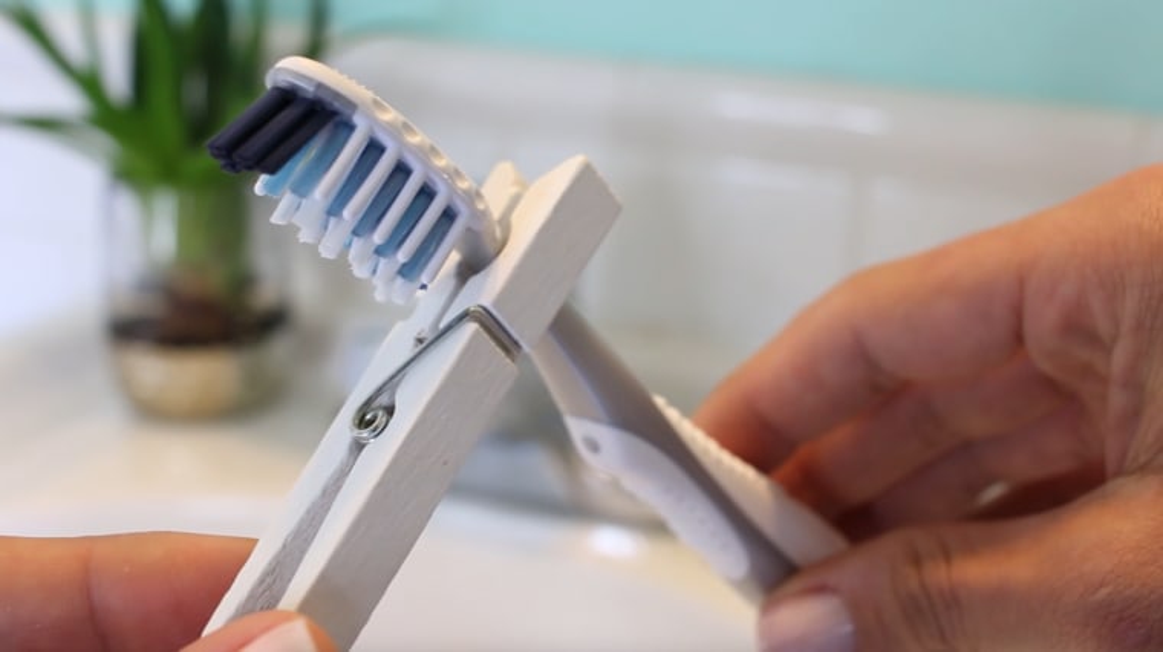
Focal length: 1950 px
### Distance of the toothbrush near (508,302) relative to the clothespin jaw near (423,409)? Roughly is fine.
17 mm

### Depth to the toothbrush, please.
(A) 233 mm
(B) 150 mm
(A) 233 mm

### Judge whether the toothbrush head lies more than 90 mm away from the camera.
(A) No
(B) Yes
(B) Yes

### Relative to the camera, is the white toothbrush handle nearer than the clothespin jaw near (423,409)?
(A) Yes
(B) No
(B) No

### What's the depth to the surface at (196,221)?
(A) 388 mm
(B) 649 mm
(A) 388 mm

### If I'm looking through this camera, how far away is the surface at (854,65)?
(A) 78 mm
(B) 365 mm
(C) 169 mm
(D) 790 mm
(B) 365 mm

